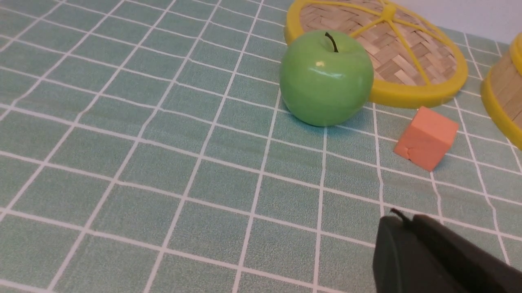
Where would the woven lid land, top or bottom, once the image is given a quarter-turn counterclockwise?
top
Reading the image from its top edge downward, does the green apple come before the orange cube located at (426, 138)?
yes
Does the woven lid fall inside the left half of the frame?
no
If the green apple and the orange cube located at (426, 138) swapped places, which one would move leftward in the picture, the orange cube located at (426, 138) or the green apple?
the orange cube
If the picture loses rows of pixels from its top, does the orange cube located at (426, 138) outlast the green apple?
yes
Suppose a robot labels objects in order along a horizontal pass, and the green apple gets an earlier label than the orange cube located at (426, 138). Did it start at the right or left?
left
